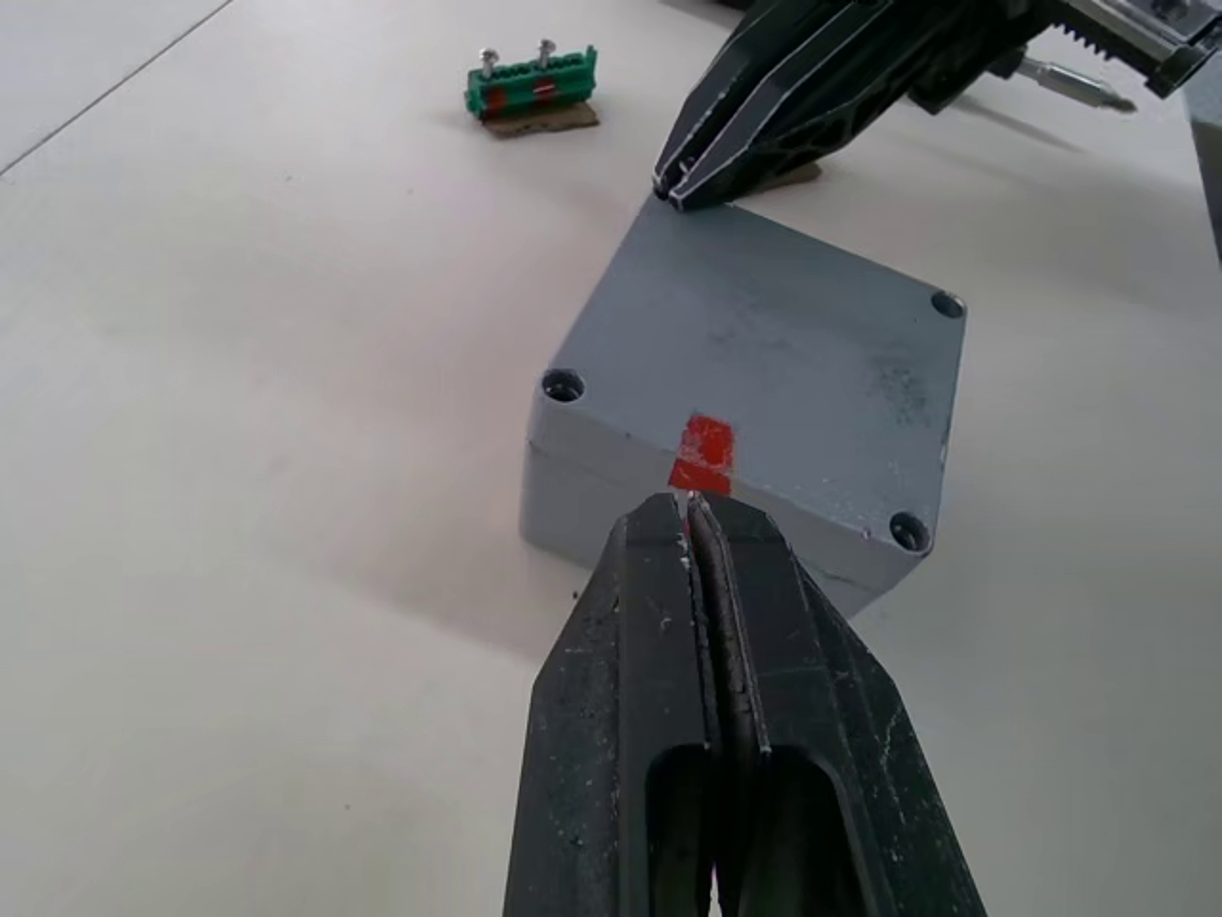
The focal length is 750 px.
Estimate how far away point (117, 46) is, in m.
0.26
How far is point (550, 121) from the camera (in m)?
0.27
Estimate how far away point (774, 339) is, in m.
0.15
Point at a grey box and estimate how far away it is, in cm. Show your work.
Pixel: (728, 316)
Endpoints: (550, 365), (946, 438)
Apparent span = √((946 − 550)² + (438 − 365)²) = 403 px
Real span ≈ 8.0 cm
Depth = focal length × real span / apparent span = 750 × 8.0 / 403 = 14.9 cm
